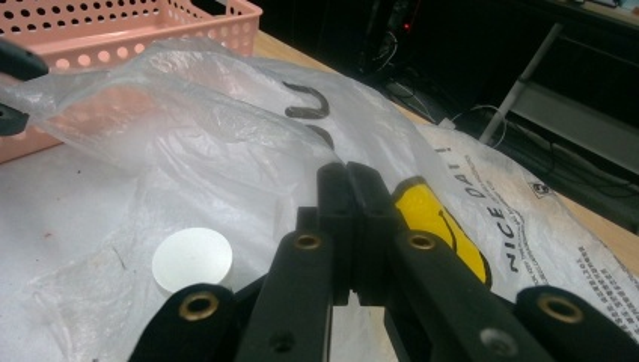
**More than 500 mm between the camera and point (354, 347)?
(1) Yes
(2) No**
2

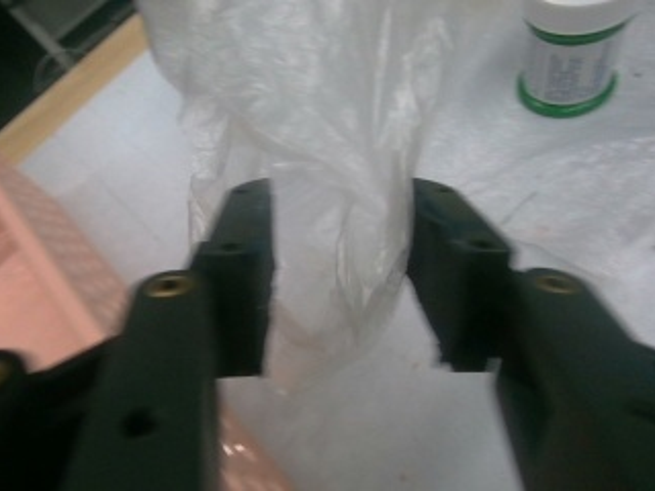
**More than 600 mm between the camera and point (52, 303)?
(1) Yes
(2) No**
2

